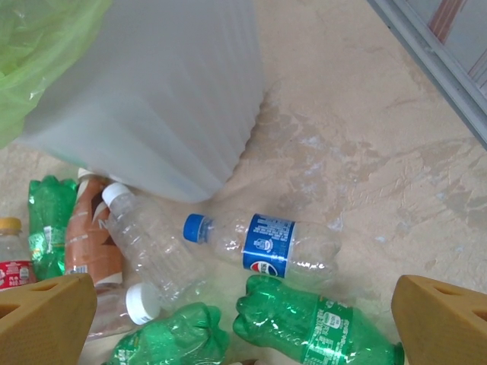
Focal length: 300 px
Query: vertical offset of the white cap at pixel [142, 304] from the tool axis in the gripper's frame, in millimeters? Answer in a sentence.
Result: For the arm to point straight at the white cap at pixel [142, 304], its up/down shift in gripper coordinates is 171 mm down.
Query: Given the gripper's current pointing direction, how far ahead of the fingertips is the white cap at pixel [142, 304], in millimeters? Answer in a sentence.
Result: Depth-wise, along the approach, the white cap at pixel [142, 304] lies in front of the fingers by 139 mm.
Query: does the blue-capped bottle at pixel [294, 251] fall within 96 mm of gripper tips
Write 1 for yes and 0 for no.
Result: 0
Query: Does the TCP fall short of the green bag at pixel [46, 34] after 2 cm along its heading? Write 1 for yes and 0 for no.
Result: 1
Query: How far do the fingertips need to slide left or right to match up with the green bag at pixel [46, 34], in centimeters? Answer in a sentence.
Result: In the left-right direction, the green bag at pixel [46, 34] is displaced from the claw by 6.1 cm to the left.
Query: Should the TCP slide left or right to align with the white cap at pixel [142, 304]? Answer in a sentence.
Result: The white cap at pixel [142, 304] is positioned to the gripper's left.
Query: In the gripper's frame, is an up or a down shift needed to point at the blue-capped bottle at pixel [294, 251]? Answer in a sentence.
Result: In the gripper's own frame, pointing straight at the blue-capped bottle at pixel [294, 251] requires the gripper to move down.
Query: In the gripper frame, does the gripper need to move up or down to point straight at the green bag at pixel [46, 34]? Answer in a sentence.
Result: To aim directly at the green bag at pixel [46, 34], the end effector must shift, in its own frame, up.
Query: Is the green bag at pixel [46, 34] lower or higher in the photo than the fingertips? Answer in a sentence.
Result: In the photo, the green bag at pixel [46, 34] appears higher than the fingertips.
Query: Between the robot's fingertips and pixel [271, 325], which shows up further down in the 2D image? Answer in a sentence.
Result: Pixel [271, 325] is further down in the 2D image.
